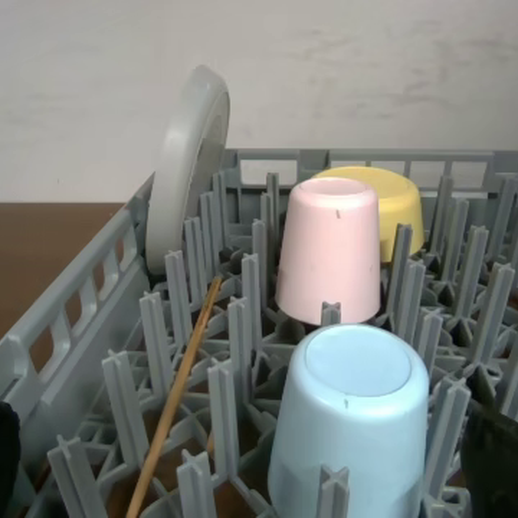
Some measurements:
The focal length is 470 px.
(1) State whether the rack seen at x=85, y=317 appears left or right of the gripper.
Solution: Left.
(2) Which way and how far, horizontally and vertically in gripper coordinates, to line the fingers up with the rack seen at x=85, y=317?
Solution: Left 0.102 m, down 0.093 m.
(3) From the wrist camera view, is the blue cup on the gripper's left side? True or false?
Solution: False.
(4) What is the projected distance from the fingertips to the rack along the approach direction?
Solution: 0.192 m.
